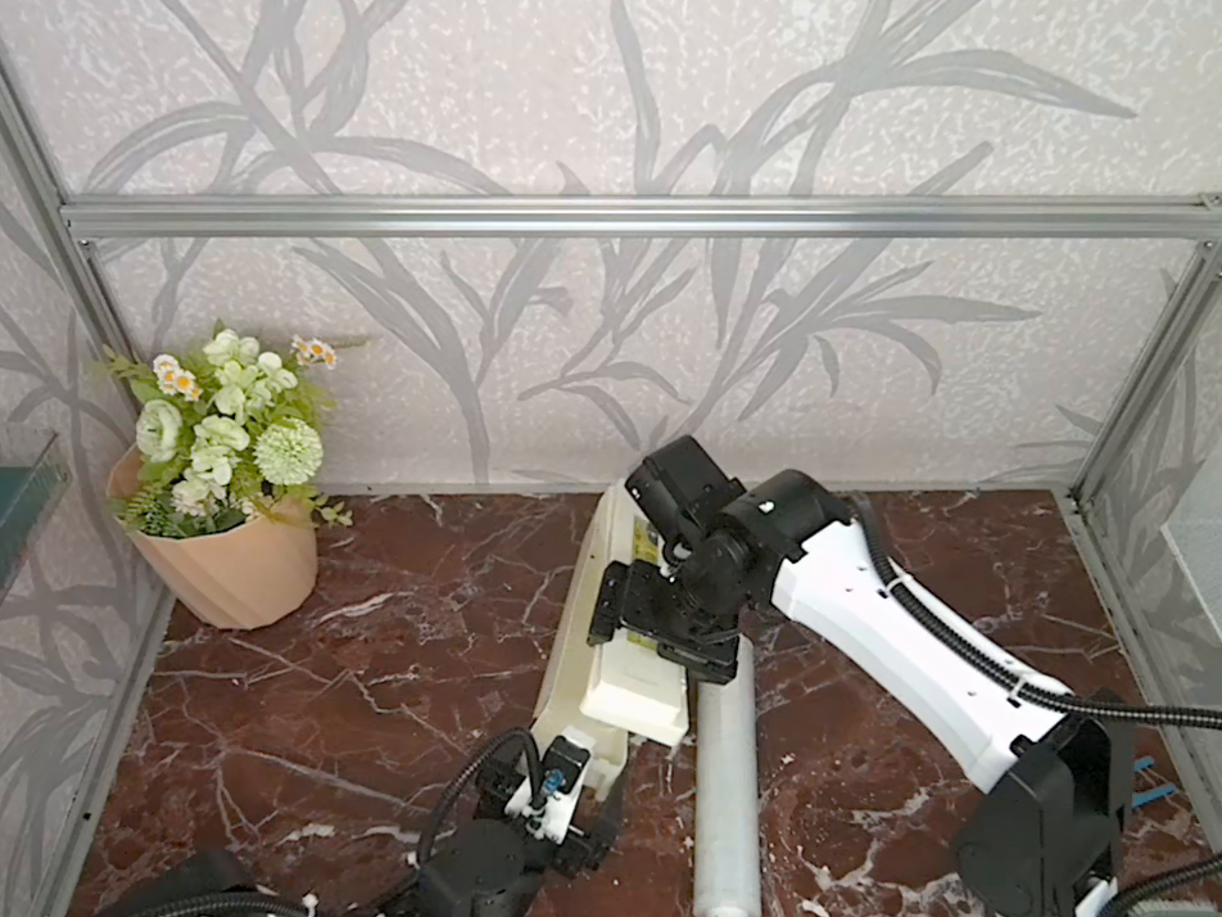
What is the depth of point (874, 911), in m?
0.886
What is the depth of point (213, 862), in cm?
50.9
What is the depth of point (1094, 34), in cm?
85.7
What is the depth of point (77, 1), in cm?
82.4
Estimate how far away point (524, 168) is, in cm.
94.9
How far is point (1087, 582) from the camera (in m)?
1.146
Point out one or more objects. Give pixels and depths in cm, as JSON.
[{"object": "potted white flower plant", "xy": [215, 477], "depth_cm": 88.1}]
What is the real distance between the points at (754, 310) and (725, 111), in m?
0.231
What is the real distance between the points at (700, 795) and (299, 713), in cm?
43.9
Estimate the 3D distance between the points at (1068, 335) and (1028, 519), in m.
0.234
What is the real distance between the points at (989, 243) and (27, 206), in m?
0.986
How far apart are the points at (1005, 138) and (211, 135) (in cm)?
77.8
